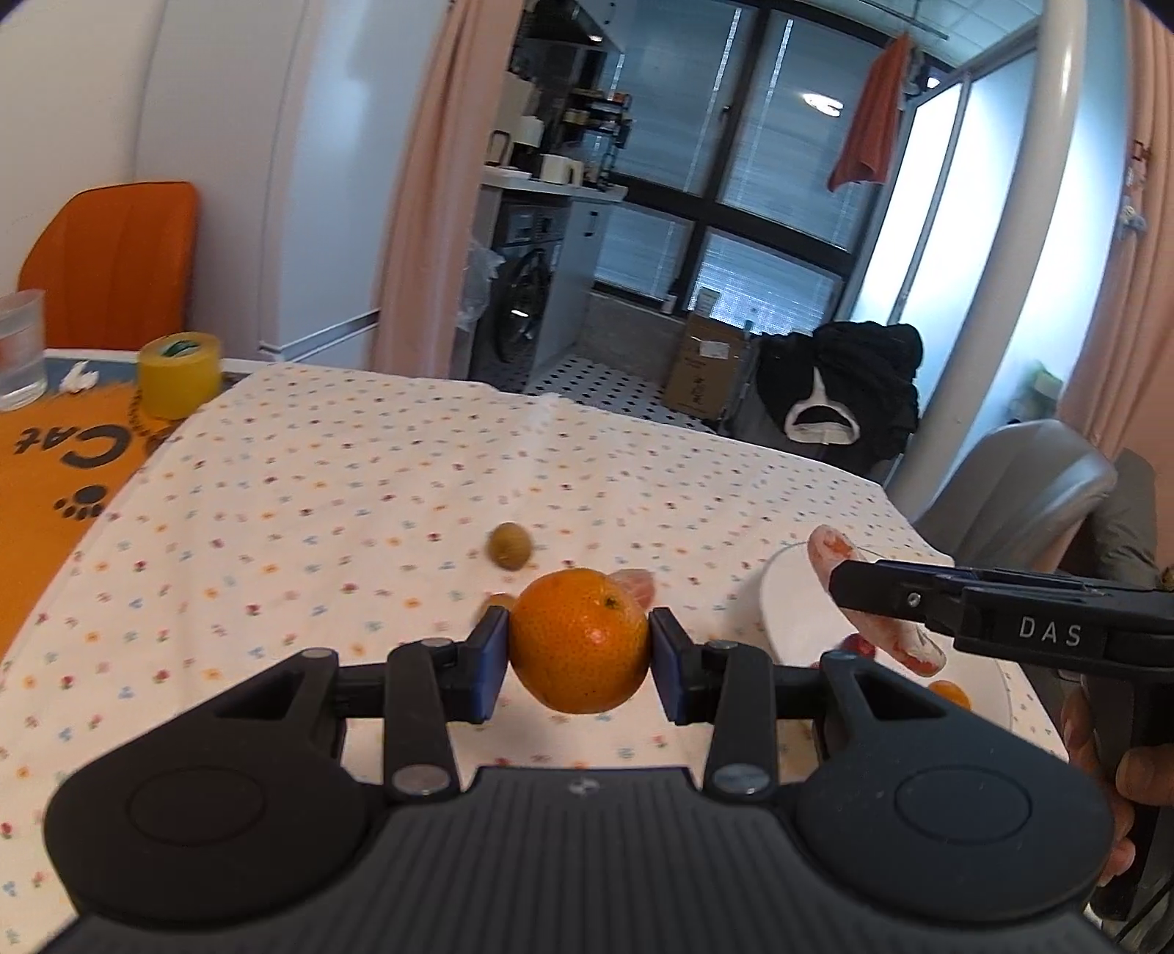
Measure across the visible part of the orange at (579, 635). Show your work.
Real size: about 3.9 cm
Edge pixels: (579, 568), (579, 713)
Size in pixels = 713 - 568 = 145 px
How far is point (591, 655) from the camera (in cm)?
13.0
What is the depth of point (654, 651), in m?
0.14
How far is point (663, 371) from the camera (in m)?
2.76
